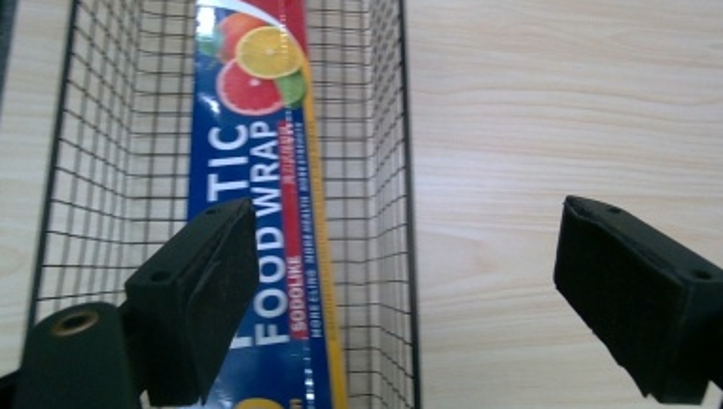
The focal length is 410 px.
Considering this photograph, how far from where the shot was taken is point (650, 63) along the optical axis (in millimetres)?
323

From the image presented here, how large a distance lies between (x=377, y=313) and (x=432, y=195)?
0.083m

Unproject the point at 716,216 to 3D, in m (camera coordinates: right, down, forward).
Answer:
(0.273, 0.009, 0.310)

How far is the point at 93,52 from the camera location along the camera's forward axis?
244 mm

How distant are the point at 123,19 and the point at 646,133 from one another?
37.6cm

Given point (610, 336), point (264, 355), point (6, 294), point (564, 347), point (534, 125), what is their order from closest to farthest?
1. point (610, 336)
2. point (264, 355)
3. point (6, 294)
4. point (564, 347)
5. point (534, 125)

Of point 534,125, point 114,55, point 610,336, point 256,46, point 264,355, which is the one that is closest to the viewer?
point 610,336

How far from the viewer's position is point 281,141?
0.157 m

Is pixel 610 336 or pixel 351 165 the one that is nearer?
pixel 610 336

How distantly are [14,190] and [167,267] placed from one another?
0.744 ft

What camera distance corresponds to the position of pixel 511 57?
0.985ft

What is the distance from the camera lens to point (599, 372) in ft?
0.893

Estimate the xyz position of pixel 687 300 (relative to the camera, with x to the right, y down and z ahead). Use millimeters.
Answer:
(51, 15, 64)

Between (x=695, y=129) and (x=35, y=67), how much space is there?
46.6 cm

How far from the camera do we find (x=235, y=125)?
15.8 cm

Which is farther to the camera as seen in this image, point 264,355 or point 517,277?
point 517,277

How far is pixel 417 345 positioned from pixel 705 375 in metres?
0.112

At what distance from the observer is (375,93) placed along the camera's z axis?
0.276m

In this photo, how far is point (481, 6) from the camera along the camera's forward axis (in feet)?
0.992

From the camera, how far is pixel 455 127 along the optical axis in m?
0.282

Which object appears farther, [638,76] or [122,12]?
[638,76]

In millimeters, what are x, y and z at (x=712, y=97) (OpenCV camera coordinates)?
(288, -88, 329)

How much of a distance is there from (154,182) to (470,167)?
20.0 centimetres
